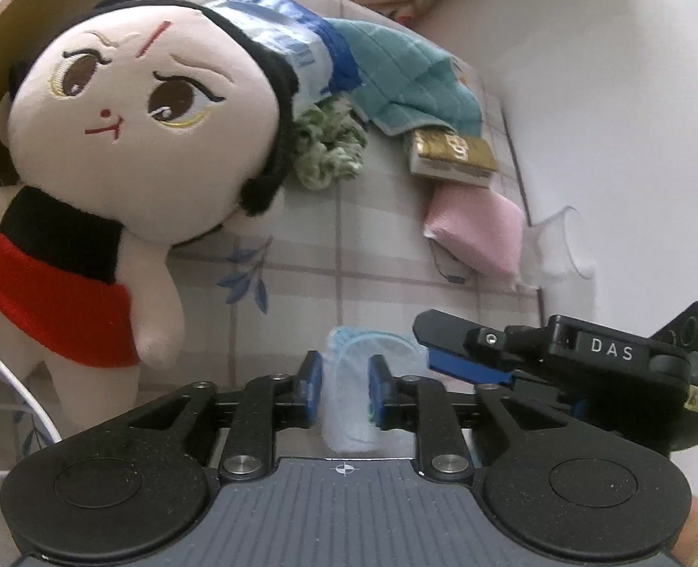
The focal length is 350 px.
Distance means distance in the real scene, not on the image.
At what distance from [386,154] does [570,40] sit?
33.8 centimetres

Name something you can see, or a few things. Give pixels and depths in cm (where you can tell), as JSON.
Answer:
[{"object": "green scrunchie", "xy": [327, 145]}, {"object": "white cable", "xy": [27, 395]}, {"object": "teal quilted cloth", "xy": [402, 74], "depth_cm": 25.5}, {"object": "plush doll", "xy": [125, 159], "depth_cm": 9.7}, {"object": "pink sponge", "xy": [477, 231], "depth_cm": 27.9}, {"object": "gold sponge", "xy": [453, 156], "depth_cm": 25.9}]

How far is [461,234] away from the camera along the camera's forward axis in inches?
10.74

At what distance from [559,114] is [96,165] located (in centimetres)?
46.7

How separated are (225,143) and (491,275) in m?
0.251

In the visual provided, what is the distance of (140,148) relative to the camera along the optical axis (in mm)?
98

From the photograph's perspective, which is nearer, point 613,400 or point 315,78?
point 613,400

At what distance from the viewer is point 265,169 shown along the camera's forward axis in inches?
5.69

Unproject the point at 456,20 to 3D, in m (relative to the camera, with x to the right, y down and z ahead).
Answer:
(0.201, -0.486, 0.496)

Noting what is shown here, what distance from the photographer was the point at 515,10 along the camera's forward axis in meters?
0.380

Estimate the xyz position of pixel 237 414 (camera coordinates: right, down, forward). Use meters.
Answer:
(-0.027, 0.031, 0.077)

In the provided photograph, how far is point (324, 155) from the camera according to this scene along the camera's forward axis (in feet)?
0.699

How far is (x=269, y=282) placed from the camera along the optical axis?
21.2 centimetres

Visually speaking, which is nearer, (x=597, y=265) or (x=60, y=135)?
(x=60, y=135)

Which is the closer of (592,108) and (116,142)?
(116,142)

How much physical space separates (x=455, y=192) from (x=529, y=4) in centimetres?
40.2

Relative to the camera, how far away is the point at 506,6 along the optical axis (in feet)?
1.288

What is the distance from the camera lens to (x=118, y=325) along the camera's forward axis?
11.4cm
